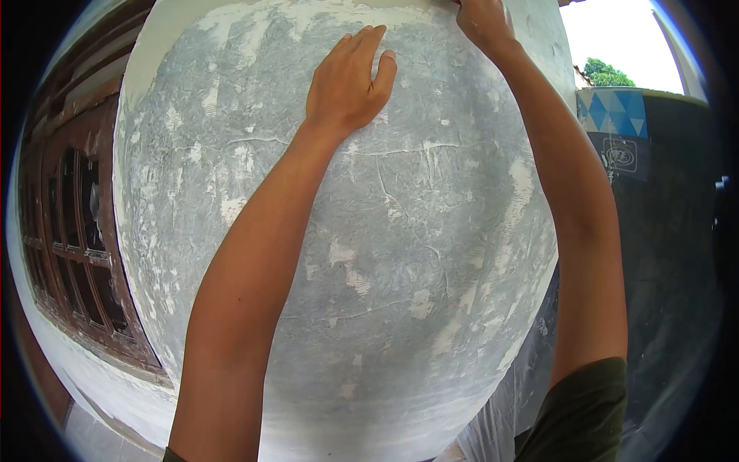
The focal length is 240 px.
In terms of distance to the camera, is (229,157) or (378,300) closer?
(229,157)

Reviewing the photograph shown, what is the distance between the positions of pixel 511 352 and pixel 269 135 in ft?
2.267

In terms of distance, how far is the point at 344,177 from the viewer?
0.927 feet

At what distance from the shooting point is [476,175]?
12.50 inches

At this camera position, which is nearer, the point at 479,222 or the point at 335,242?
the point at 335,242

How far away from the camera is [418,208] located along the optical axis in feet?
1.031

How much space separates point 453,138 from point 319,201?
0.200 m

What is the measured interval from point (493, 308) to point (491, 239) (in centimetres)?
15.3

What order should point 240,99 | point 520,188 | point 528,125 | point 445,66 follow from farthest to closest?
1. point 520,188
2. point 445,66
3. point 240,99
4. point 528,125

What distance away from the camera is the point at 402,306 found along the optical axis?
1.176 feet

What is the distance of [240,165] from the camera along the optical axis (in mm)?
249

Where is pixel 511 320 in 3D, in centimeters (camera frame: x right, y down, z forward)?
(31.8, 18.8, 43.5)

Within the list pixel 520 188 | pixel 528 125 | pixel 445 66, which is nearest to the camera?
pixel 528 125

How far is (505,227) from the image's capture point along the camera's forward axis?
357 mm

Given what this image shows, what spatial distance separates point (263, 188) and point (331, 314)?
0.219m

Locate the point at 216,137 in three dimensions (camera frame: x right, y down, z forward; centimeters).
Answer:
(-19.0, -12.3, 22.9)

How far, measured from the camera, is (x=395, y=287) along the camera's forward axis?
34.5 cm

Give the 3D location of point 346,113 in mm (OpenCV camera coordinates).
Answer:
(-23, -124, 215)

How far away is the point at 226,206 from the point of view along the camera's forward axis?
0.258 meters

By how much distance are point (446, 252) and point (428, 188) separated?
10.3cm

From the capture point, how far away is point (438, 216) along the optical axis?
0.324m

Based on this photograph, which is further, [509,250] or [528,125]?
[509,250]

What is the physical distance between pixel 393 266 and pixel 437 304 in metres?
0.112
